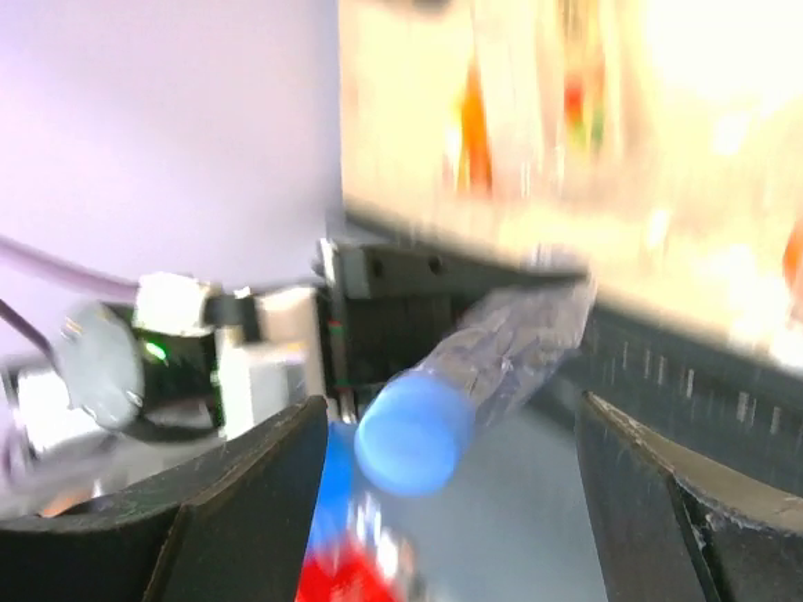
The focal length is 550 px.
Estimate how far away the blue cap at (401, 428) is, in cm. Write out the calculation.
True size ≈ 2.9 cm
Edge pixels: (368, 411), (458, 459)
Size in pixels = √((458 − 368)² + (459 − 411)²) = 102 px
Distance from the camera = focal length × true size ÷ size in pixels = 550 × 2.9 ÷ 102 = 15.6 cm
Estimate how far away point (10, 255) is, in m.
0.61
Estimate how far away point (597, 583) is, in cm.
55.4
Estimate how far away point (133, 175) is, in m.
0.65
